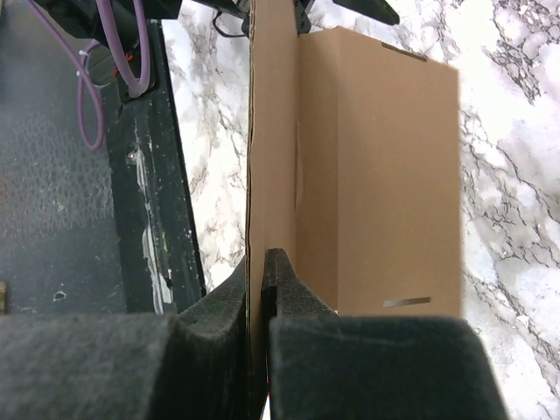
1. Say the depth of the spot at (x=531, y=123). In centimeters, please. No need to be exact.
30cm.
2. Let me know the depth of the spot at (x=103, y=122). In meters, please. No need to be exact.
0.53m.
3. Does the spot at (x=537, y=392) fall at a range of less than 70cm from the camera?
Yes.
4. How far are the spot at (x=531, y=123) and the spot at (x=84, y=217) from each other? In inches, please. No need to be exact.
22in.
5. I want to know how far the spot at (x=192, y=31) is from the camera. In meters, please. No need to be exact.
0.48m.
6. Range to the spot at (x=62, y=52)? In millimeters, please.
591mm.
